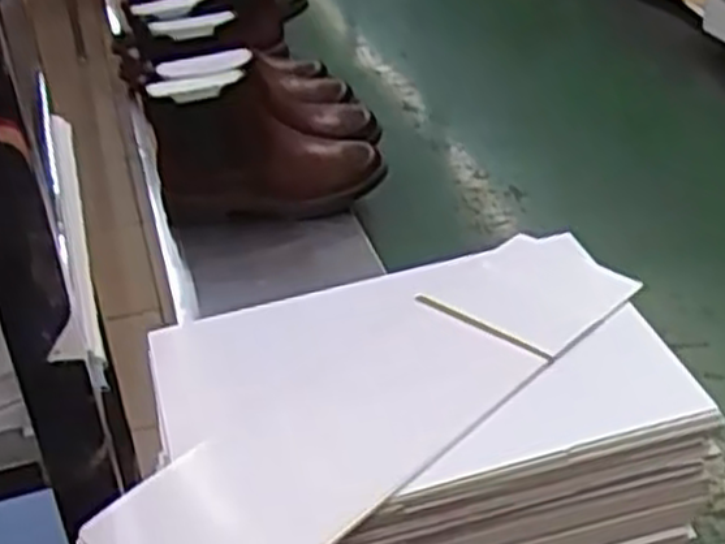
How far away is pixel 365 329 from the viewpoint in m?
0.626

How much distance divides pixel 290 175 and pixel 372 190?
102mm

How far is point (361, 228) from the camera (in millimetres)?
1227

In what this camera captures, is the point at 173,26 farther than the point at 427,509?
Yes

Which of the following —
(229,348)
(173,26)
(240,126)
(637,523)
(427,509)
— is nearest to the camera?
(427,509)

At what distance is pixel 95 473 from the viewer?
579 mm

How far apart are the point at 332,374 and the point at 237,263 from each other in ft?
2.216

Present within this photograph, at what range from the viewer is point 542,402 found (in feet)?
1.846

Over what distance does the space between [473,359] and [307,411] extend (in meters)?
0.103

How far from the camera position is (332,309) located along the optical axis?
0.650m

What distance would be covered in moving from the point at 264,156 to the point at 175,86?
170 millimetres

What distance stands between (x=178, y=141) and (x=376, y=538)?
30.80 inches

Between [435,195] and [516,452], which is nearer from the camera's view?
[516,452]

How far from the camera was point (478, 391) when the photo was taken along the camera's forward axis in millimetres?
578

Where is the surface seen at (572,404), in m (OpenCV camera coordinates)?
(0.116, 0.073, 0.555)

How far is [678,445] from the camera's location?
555 mm

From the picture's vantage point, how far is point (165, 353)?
2.133 feet

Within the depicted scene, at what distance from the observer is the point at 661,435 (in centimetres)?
54.9

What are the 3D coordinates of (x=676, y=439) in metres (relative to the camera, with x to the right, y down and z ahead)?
(0.173, 0.092, 0.552)

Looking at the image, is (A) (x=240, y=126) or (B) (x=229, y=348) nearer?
(B) (x=229, y=348)

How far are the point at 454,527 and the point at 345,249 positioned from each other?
71.4 centimetres

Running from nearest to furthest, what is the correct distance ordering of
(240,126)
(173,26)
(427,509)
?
(427,509)
(240,126)
(173,26)

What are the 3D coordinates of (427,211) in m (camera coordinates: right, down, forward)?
(0.081, -0.076, 1.247)
